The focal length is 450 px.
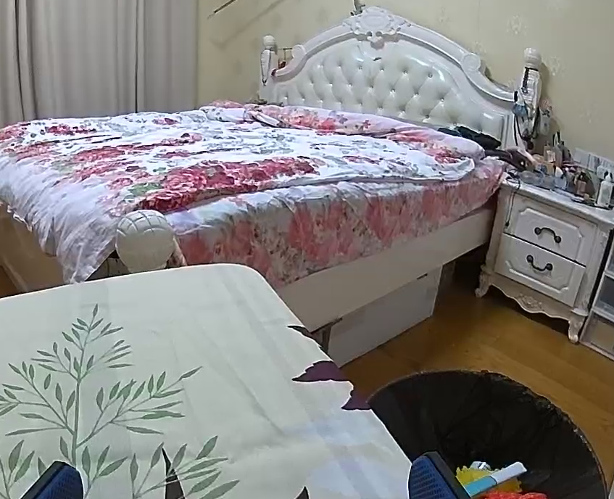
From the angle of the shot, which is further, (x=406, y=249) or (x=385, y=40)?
(x=385, y=40)

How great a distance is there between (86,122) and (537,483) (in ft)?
7.409

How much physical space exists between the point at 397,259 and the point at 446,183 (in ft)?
1.097

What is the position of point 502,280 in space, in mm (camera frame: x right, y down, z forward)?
(885, 102, 1882)

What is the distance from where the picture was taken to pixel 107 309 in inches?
15.66

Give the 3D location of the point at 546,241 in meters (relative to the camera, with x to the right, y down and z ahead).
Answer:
(1.013, -0.082, 1.698)

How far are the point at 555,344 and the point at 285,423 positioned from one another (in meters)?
1.768

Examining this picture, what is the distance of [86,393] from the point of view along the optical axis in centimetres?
28.2

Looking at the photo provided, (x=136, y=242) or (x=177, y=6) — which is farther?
(x=177, y=6)

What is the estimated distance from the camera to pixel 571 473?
1.182 feet

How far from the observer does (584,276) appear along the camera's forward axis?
1609 millimetres

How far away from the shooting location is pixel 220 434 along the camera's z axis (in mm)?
264

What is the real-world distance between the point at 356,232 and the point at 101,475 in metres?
0.953

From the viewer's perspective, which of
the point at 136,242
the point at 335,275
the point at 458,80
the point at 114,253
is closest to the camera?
the point at 136,242

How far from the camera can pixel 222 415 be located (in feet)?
0.919

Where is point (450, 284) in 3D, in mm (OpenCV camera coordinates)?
(676, 142, 2020)

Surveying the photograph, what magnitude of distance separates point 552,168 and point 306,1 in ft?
6.325

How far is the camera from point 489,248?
1.892m

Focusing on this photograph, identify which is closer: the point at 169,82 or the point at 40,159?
the point at 40,159

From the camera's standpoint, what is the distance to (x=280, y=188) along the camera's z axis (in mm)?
956

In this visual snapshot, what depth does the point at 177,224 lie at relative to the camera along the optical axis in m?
0.742

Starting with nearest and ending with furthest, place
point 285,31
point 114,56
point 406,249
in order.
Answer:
1. point 406,249
2. point 114,56
3. point 285,31

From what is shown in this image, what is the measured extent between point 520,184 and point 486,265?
0.409 meters
